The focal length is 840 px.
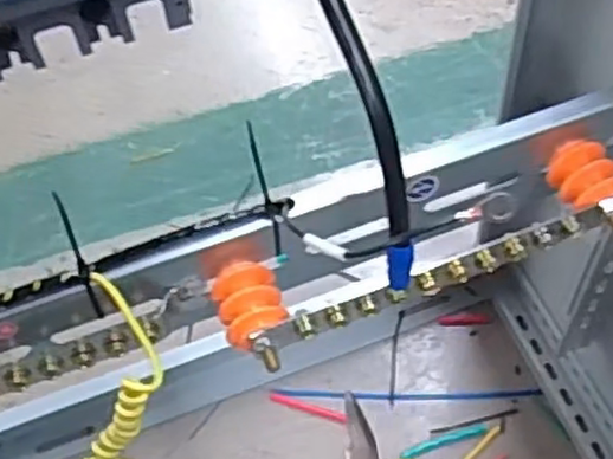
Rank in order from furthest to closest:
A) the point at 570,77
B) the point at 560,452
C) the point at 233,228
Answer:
the point at 560,452, the point at 570,77, the point at 233,228

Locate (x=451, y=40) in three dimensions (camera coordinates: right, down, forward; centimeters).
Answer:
(19.0, -24.7, 110.5)

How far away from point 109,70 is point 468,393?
59.2 centimetres

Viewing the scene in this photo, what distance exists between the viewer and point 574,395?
81.6cm

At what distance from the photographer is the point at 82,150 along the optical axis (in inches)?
41.57

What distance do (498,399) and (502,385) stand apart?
0.67 inches

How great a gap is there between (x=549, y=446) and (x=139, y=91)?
651mm

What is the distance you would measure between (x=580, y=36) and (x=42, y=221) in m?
0.629

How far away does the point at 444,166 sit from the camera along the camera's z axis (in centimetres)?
45.0

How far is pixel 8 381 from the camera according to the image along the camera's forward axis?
0.424 meters

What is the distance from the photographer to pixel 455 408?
0.823 meters

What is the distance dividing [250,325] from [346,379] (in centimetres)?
44.9

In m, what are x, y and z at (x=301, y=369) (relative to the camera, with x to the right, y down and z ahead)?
(-0.005, 0.145, 0.867)

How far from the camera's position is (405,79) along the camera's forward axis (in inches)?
41.59

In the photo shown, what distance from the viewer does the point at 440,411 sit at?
2.699 feet

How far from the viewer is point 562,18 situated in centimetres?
60.5

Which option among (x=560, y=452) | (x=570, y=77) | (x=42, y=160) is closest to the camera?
(x=570, y=77)

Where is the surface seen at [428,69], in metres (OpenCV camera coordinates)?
(0.157, -0.204, 1.075)

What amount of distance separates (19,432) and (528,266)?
53.7 centimetres

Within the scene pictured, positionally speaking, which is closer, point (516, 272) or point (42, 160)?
point (516, 272)

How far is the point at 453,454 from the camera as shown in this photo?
0.801m

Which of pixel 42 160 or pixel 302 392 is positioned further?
pixel 42 160

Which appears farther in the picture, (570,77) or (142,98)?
(142,98)
